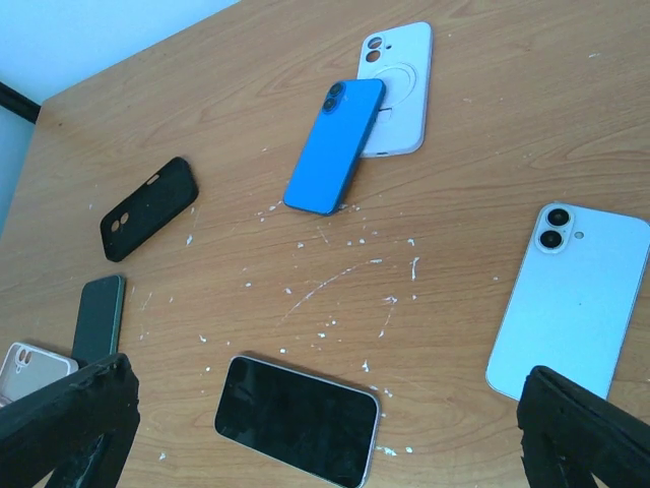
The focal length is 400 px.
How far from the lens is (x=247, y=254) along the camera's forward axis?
1.371 ft

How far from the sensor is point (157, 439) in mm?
387

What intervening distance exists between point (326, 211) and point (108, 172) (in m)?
0.391

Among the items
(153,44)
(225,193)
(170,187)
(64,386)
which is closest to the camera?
(64,386)

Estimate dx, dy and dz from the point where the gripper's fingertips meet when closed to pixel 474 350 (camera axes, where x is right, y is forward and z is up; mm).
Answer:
(110, 199, -48)

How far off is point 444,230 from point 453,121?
10.8cm

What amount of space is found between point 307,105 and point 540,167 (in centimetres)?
25.6

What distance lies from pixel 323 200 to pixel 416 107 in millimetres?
125

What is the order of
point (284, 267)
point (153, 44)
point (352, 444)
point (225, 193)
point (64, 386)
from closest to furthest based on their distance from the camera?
point (64, 386) → point (352, 444) → point (284, 267) → point (225, 193) → point (153, 44)

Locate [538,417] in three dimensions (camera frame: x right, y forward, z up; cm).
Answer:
(4.7, 8.7, -3.9)

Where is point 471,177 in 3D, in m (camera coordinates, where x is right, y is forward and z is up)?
(0.127, 0.342, 0.056)

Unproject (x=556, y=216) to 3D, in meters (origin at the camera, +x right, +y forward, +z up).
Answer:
(0.172, 0.293, 0.019)

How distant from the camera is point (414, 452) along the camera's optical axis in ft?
0.946

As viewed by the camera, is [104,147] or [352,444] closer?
[352,444]

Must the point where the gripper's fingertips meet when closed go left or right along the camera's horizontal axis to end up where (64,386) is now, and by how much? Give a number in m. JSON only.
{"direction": "left", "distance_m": 0.050}

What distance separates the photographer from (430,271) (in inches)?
12.97

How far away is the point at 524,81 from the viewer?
1.149 feet

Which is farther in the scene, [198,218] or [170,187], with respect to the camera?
[170,187]

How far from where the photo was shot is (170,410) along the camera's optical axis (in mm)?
392

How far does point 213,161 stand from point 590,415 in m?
0.477

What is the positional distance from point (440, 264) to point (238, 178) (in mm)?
255

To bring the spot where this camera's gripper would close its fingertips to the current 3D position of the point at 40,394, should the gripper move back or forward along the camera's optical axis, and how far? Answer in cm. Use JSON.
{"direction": "back", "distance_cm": 2.5}

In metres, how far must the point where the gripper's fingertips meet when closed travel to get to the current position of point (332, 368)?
0.253

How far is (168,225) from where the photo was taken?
0.487m

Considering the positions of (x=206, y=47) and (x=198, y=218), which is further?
(x=206, y=47)

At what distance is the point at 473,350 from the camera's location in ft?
0.968

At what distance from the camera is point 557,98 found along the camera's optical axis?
1.091 feet
